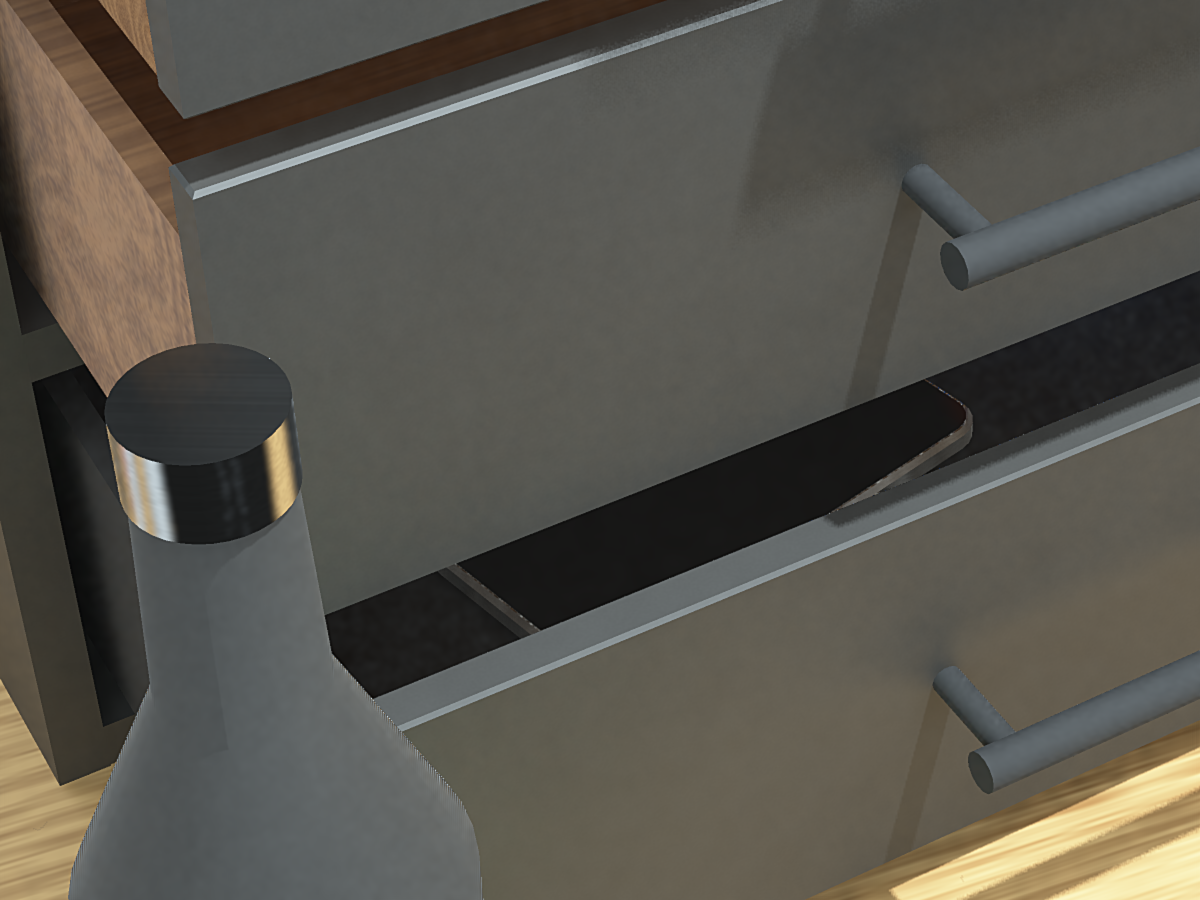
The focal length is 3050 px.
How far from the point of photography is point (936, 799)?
2.547ft

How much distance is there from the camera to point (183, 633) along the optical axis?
0.503 metres

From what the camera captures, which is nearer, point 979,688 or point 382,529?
point 382,529

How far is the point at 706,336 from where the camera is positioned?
66.7 cm

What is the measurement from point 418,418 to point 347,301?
0.039m

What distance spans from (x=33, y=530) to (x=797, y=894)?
0.214m

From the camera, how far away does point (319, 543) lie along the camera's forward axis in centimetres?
64.6

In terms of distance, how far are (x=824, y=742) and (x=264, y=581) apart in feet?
0.880

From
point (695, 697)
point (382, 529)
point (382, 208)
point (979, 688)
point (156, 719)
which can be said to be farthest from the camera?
point (979, 688)

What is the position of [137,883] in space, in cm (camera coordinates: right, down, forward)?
(-8.1, 7.6, 53.6)

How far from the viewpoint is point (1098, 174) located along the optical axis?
0.699 m

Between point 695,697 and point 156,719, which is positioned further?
point 695,697

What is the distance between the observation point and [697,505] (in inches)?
34.31

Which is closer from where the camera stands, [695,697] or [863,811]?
[695,697]

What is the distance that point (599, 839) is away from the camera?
717 millimetres

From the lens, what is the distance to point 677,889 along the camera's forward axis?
74.4cm

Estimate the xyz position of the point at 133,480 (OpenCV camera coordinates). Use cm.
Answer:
(-7.4, 0.5, 48.4)

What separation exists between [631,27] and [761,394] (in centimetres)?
10.8

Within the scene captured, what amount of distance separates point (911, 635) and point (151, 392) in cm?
28.6

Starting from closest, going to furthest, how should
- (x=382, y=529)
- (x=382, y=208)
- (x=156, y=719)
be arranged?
(x=156, y=719)
(x=382, y=208)
(x=382, y=529)

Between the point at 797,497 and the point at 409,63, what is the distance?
169 millimetres

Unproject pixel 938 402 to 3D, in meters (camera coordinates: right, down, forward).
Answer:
(0.100, -0.014, 0.901)

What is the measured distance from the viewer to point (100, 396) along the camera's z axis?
900 mm
